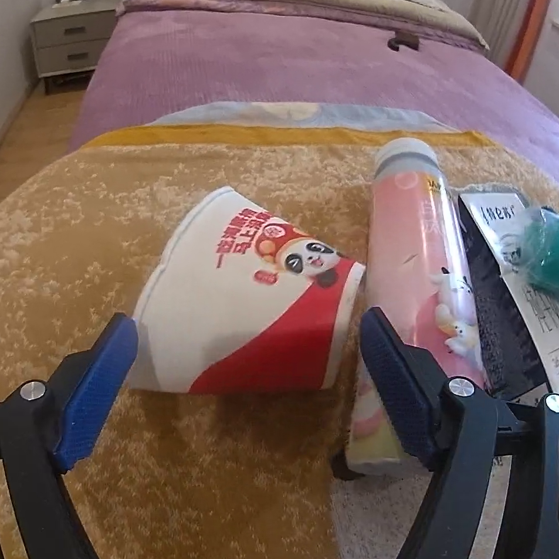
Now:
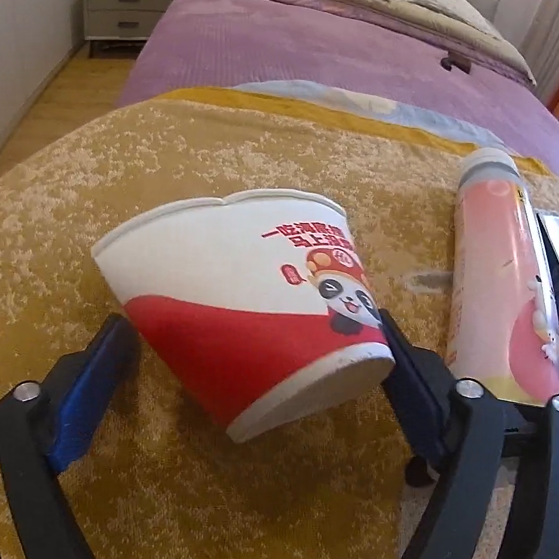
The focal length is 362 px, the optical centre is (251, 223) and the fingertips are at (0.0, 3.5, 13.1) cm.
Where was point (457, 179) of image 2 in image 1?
[378, 173]
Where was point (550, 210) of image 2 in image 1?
[489, 183]
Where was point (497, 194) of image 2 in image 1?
[404, 187]
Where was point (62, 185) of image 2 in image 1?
[5, 246]
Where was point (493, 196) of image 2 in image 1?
[400, 190]
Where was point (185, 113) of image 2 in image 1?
[106, 159]
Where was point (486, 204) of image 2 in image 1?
[393, 199]
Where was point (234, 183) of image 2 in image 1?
[147, 221]
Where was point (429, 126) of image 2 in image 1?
[353, 121]
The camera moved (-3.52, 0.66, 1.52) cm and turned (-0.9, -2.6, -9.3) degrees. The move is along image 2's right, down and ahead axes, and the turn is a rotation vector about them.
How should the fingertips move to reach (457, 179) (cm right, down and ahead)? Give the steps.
Match in image 1: (378, 173)
Lens distortion: too large to triangulate
Depth by eye ≈ 20.9 cm
Right of the camera ≈ 13.6 cm
Down from the camera ≈ -2.9 cm
From the fingertips = (right, down, depth) − fingertips = (13.6, -2.9, 20.9) − (0.0, 3.5, 13.1) = (13.6, -6.4, 7.8) cm
Between the fingers? no
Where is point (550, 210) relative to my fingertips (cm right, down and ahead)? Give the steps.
Match in image 1: (489, 183)
Lens distortion: too large to triangulate
Depth by eye ≈ 21.3 cm
Right of the camera ≈ 23.7 cm
Down from the camera ≈ -1.0 cm
From the fingertips = (right, down, depth) − fingertips = (23.7, -1.0, 21.3) − (0.0, 3.5, 13.1) = (23.7, -4.5, 8.2) cm
Between the fingers? no
